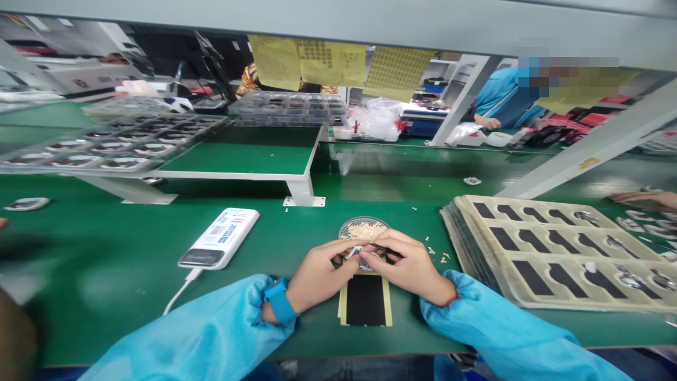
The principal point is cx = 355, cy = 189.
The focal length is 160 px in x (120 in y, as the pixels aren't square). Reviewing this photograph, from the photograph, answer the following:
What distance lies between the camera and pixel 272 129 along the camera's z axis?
468mm

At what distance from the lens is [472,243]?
1.003ft

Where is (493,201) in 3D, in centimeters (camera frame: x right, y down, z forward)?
(28.7, 3.3, 34.2)

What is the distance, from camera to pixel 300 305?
21.2 cm

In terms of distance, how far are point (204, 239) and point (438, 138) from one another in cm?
84.9

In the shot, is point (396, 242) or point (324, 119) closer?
point (396, 242)

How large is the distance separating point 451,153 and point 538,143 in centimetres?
43.0

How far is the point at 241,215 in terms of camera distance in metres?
0.34

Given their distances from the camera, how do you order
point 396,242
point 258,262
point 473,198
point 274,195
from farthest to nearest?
point 274,195, point 473,198, point 258,262, point 396,242

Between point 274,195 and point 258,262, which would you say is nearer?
point 258,262

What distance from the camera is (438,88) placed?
237.9 centimetres

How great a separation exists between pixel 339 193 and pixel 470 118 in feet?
2.50

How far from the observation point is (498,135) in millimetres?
763

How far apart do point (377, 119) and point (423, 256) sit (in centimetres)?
63.8

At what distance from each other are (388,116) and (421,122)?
18.7cm

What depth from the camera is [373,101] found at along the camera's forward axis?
24.88 inches

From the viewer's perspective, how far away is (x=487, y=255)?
0.27 meters

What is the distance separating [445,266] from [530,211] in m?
0.25

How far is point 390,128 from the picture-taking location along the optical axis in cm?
67.9

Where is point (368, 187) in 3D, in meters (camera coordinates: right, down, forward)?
(0.037, -0.007, 0.474)

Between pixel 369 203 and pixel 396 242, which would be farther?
pixel 369 203

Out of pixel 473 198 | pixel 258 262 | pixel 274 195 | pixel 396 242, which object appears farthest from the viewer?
pixel 274 195

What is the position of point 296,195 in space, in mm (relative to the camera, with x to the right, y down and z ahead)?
(-129, 18, 356)
